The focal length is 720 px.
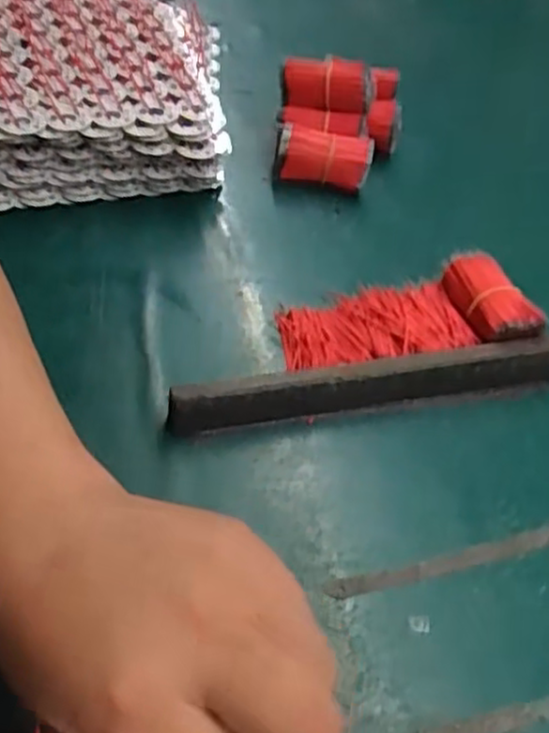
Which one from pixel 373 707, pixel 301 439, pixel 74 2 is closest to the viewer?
pixel 373 707

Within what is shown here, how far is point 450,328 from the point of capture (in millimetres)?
468

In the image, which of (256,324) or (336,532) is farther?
(256,324)

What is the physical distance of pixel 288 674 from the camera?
186 millimetres

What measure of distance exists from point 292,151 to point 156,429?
27.9 cm

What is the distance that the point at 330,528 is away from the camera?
35.5 cm

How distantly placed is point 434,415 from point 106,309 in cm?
20.7

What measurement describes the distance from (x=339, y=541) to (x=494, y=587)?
7.5 centimetres

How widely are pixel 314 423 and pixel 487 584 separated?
0.122m

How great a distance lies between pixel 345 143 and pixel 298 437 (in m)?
0.275

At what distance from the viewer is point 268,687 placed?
181 millimetres

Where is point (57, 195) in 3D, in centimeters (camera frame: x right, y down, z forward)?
(-15.7, -12.2, 51.9)

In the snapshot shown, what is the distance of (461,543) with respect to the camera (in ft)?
1.181

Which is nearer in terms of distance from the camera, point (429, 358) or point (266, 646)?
point (266, 646)

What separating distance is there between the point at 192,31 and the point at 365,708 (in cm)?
58.4

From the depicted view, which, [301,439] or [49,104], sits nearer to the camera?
[301,439]

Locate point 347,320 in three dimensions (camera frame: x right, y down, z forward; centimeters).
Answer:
(4.4, -2.7, 46.2)

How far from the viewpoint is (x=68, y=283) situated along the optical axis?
1.508ft

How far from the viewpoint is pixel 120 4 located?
64.0 cm

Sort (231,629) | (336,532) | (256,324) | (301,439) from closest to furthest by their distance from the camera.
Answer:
(231,629) < (336,532) < (301,439) < (256,324)

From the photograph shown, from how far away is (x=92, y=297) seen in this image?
454 mm

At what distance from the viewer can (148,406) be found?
0.395 m

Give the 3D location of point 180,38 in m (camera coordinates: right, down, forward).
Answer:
(-0.080, -0.271, 0.624)
